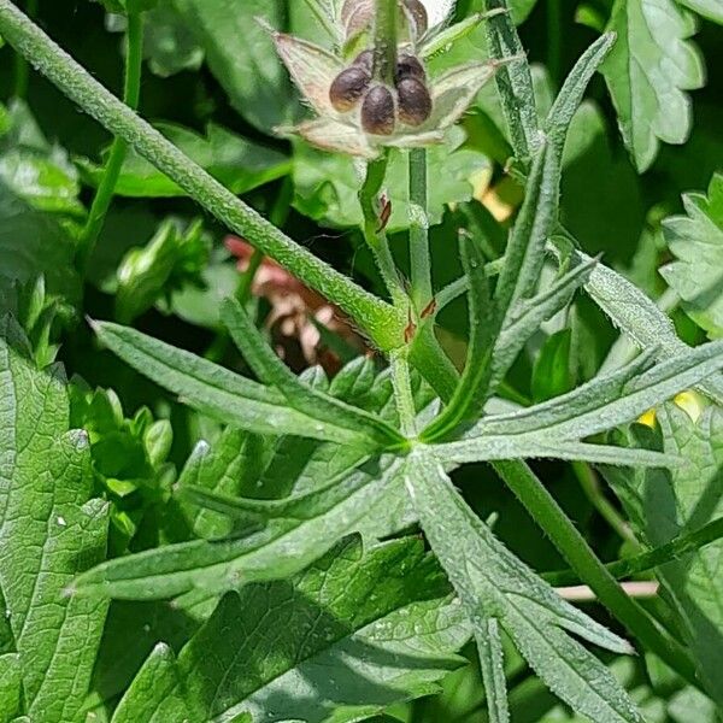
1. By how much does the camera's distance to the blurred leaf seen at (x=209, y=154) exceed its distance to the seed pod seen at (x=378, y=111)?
5.1 centimeters
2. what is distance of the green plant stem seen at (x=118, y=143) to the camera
14.2 centimeters
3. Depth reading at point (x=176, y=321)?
16.4 centimeters
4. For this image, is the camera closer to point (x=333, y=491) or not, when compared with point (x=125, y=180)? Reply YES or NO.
YES
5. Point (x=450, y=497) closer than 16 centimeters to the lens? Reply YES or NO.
YES
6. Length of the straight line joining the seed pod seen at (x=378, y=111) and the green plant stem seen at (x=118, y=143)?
4.5 centimeters
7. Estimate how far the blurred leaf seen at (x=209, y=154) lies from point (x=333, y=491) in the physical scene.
5.7 centimeters
